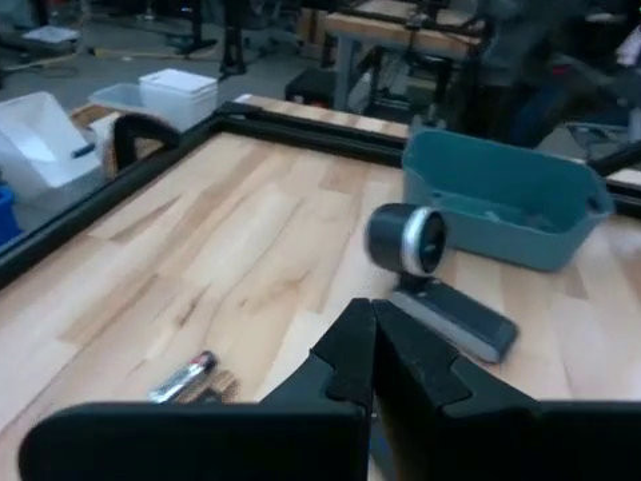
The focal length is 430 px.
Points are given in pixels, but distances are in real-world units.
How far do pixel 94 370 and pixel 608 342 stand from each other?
409 millimetres

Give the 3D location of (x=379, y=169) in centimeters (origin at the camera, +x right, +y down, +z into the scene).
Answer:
(8.3, -10.0, 60.3)

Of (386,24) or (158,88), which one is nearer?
(386,24)

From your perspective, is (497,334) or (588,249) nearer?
(497,334)

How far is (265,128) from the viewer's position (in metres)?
0.643

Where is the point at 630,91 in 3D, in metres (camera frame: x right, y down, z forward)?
(0.238, -0.114, 0.322)

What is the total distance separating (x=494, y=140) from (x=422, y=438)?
52.4 centimetres

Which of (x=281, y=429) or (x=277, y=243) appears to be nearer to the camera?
(x=281, y=429)

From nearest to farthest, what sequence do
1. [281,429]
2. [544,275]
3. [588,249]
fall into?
[281,429]
[544,275]
[588,249]

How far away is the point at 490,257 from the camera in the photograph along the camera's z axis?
1.460ft

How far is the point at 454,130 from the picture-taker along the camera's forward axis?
1.881 feet

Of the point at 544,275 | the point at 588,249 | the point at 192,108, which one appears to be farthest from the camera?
the point at 192,108

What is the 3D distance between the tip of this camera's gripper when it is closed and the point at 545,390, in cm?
27.4

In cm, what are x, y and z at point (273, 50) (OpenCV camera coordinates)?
(-49.1, -198.4, 453.0)

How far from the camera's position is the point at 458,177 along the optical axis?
53.4 cm

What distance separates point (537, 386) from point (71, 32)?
14.580 feet

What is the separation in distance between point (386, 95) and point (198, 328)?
9.748 ft

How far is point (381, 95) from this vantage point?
9.918 feet

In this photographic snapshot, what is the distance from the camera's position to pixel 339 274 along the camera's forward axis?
0.406 metres

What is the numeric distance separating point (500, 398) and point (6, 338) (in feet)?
1.162

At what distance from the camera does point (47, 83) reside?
3071mm

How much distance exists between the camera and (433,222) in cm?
34.2

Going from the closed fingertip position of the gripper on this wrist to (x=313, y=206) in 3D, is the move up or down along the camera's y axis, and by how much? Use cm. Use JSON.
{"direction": "up", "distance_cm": 5.9}

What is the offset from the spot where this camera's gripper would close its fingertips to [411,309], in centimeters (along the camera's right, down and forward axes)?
(6.4, 3.7, 25.1)

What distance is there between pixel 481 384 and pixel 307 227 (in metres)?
0.406

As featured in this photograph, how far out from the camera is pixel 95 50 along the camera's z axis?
376.5 centimetres

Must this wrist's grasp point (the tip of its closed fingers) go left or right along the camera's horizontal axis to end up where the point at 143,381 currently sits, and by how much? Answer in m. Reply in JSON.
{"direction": "left", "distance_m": 0.132}
